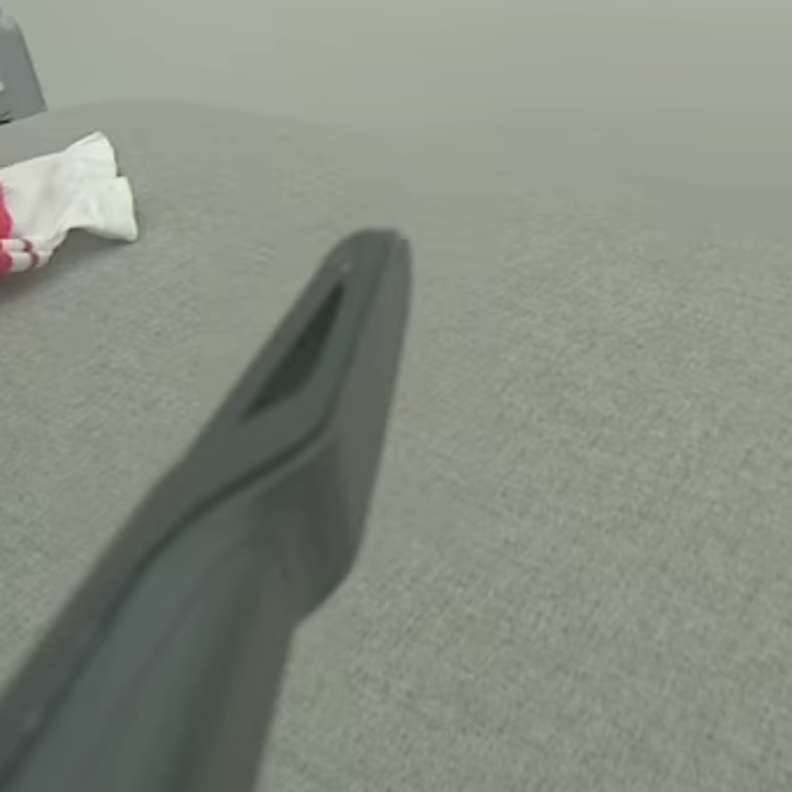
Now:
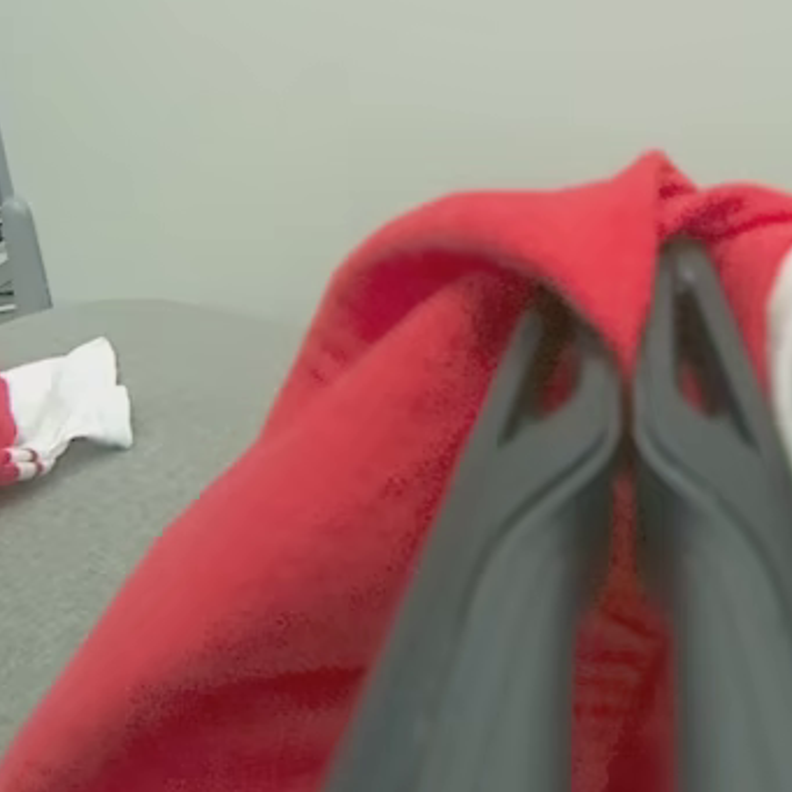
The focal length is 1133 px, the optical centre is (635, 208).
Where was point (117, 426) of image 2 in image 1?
[119, 218]
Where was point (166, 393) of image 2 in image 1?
[170, 186]
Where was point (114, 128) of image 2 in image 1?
out of view
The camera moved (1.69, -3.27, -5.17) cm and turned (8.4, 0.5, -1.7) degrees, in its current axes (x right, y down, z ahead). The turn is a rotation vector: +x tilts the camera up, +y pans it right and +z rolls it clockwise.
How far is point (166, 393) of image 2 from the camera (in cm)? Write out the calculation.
Same point in image 1: (170, 186)
Lens distortion: small
With the camera's turn undone = (170, 186) rotated by (-8.4, -0.5, 1.7) degrees = (153, 339)
Parallax in y = 339 - 393 = -54 px
Pixels from centre = 339 - 208 = 131 px
Depth = (focal length × move down - pixels from centre × move ahead) / parallax = (1133 × (-3.27) - 131 × (-5.17)) / (-54) = (-3704.91 - (-677.27)) / (-54) = -3027.64 / (-54) = 56.1 cm
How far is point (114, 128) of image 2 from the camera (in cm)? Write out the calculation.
Same point in image 1: out of view, so can't triangulate
Depth ≈ 106.1 cm
